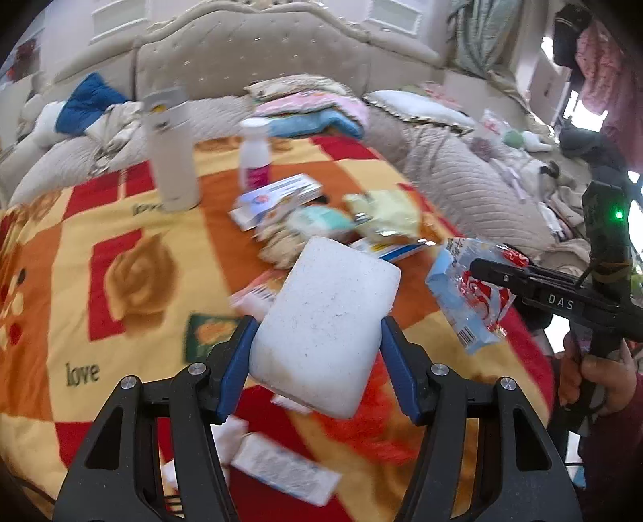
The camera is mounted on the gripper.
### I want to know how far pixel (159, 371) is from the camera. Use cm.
17.5 cm or so.

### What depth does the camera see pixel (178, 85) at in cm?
Estimated at 96.3 cm.

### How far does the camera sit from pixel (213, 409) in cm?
Close to 6.3 cm.

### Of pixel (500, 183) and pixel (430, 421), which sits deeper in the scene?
That's pixel (500, 183).

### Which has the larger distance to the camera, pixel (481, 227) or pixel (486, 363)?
Farther: pixel (481, 227)

